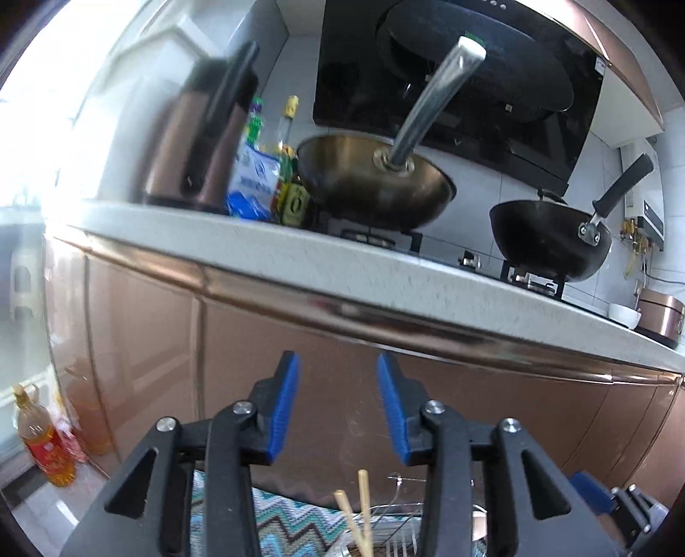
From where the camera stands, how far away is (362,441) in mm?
248

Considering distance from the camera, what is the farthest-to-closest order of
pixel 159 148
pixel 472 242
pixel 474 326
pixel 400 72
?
pixel 472 242 > pixel 400 72 > pixel 159 148 > pixel 474 326

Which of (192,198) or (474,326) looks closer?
(474,326)

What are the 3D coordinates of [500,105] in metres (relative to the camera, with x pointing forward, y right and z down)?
(0.505, 0.457, -0.519)

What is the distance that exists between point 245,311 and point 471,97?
2.554ft

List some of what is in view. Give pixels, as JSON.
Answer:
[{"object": "chopsticks", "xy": [363, 510]}]

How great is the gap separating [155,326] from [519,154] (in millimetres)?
985

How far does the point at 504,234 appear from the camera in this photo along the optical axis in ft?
1.537

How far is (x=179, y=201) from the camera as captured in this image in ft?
0.934

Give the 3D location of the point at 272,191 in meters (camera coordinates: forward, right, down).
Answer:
(0.506, -0.139, -0.201)

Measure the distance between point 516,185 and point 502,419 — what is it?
31.66 inches

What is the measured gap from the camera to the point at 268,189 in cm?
49.5

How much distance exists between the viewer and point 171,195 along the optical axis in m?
0.281

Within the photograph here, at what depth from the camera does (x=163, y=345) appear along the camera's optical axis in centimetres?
25.9

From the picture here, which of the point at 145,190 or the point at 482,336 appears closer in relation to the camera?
the point at 482,336

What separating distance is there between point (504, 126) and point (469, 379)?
2.506ft

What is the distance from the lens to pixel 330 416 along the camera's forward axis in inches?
9.70

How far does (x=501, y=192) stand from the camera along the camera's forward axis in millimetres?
711
